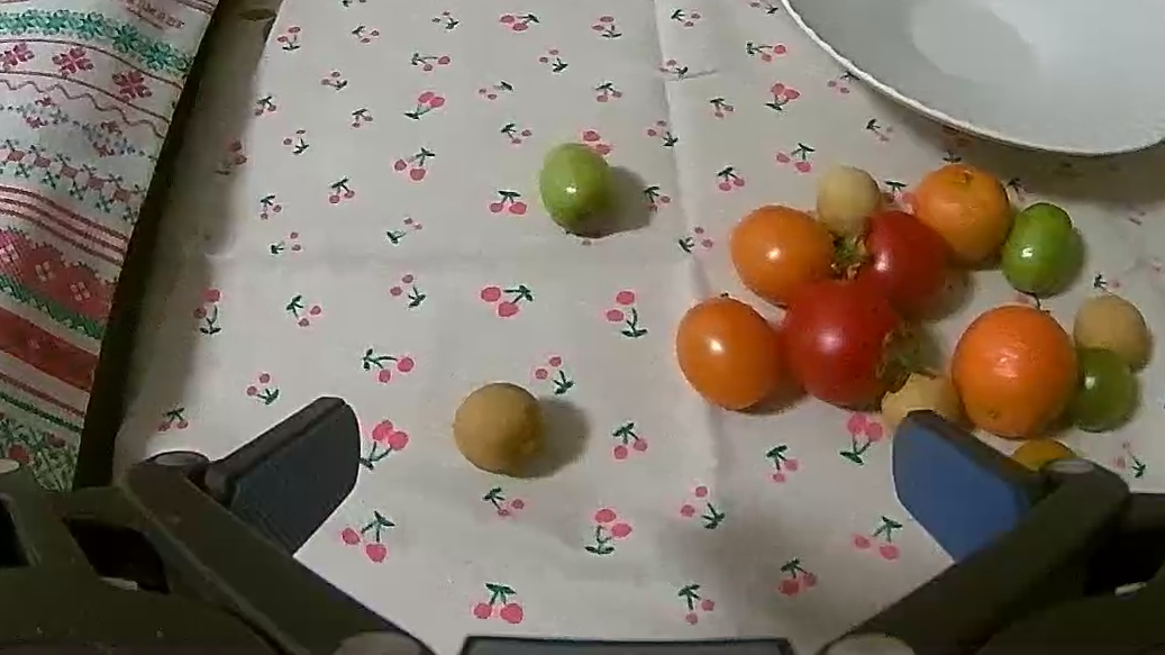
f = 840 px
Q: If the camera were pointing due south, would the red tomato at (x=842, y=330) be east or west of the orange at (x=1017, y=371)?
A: east
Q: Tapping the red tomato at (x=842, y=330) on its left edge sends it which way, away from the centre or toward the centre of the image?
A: away from the centre
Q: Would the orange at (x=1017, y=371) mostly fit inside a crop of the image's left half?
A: no
